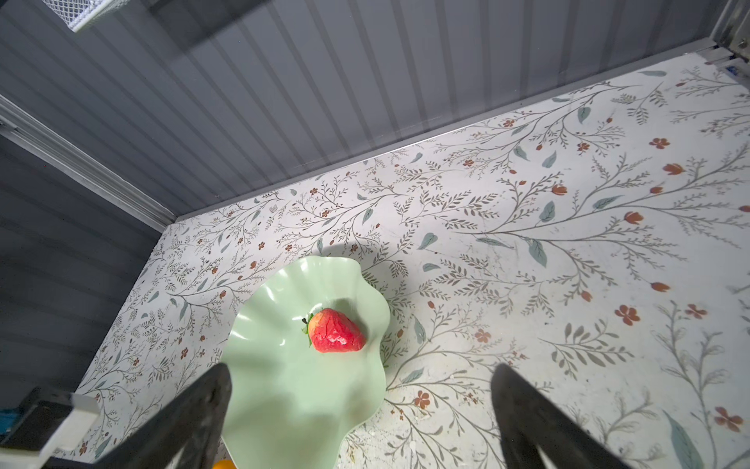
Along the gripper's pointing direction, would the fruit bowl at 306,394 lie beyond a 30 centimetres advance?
no
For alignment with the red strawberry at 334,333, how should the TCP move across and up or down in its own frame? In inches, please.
Move 1.1 inches left and 5.9 inches down.
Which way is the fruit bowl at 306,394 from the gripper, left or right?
I'd say left.
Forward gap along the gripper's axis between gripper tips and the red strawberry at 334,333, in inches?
Close to 6.2 inches.
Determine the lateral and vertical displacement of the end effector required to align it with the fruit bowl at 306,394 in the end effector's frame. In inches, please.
Move the gripper 2.6 inches left and 9.1 inches down.
